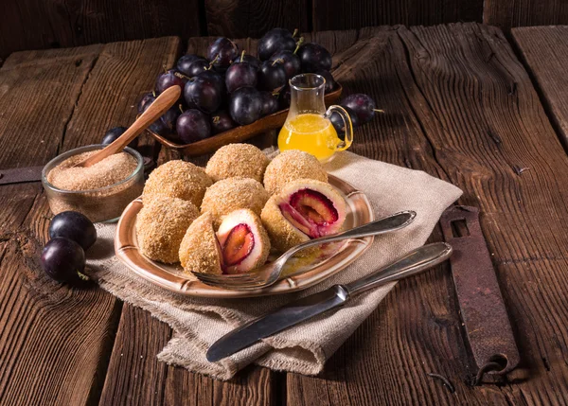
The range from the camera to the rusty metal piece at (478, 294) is nine hundred nine millimetres.
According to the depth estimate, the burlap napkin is eight hundred sixty-three millimetres from the camera.
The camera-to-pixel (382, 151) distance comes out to one thousand one hundred eighty-nine millimetres.
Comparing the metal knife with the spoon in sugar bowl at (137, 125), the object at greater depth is the spoon in sugar bowl.
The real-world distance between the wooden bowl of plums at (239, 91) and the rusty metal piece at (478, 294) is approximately three hundred ninety-eight millimetres.
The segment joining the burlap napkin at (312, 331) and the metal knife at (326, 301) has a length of forty-one millimetres.
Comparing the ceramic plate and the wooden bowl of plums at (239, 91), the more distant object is the wooden bowl of plums.
